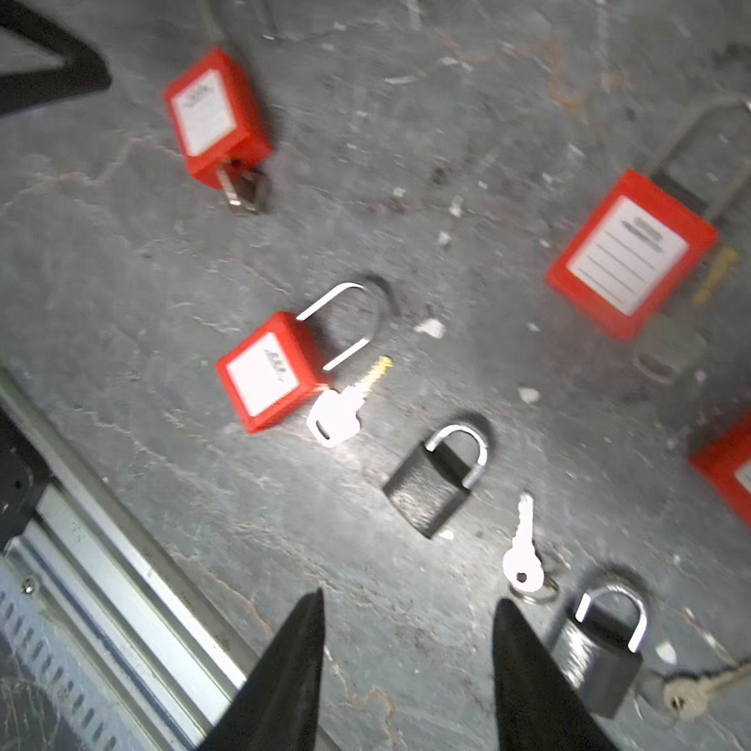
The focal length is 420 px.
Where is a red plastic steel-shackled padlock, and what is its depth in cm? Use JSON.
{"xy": [639, 246], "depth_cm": 15.2}
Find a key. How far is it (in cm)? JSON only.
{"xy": [689, 692], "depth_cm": 16.9}
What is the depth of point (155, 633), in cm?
25.3
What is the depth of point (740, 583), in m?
0.164
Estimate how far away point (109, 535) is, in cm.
26.1
